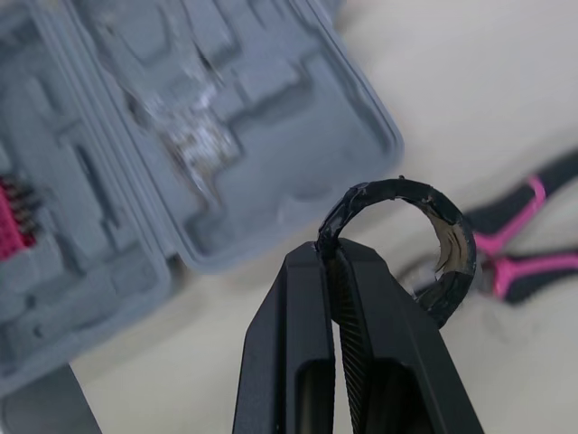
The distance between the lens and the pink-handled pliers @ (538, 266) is 6.4 in.
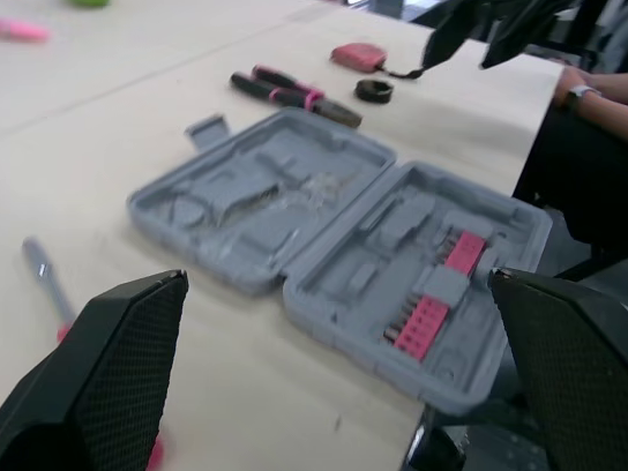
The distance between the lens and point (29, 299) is 10.0 in.
